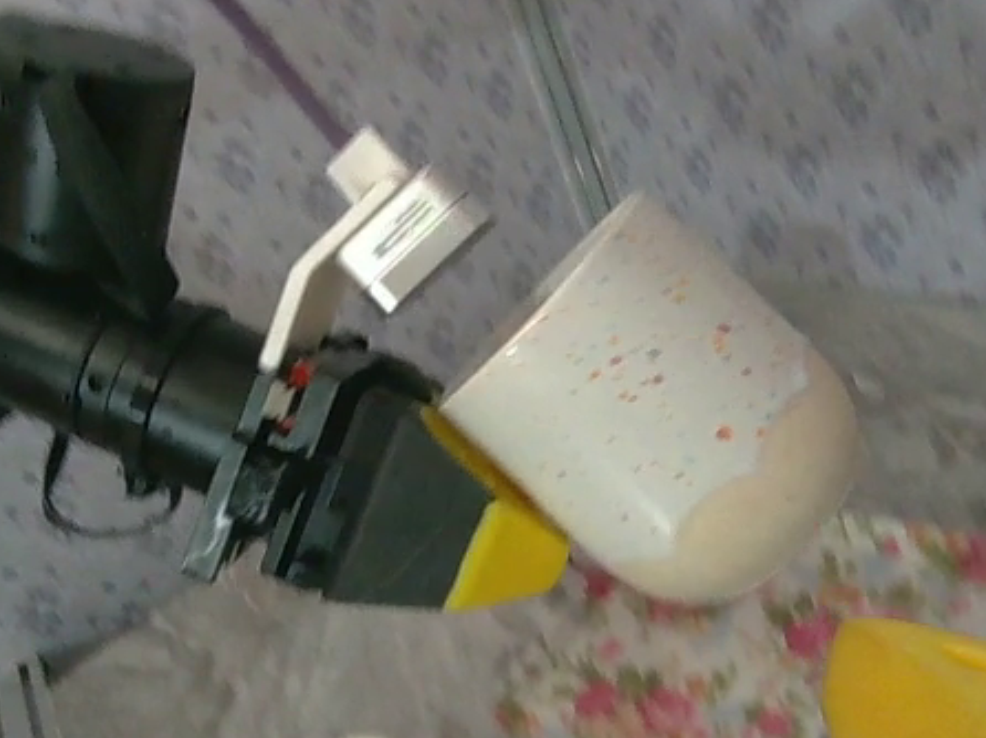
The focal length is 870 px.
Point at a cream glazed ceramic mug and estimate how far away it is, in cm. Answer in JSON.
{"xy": [677, 427], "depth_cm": 21.7}
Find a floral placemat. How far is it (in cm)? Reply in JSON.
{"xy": [686, 710], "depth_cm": 45.0}
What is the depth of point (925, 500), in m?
0.508
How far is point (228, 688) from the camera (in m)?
0.618
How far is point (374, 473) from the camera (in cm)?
24.2
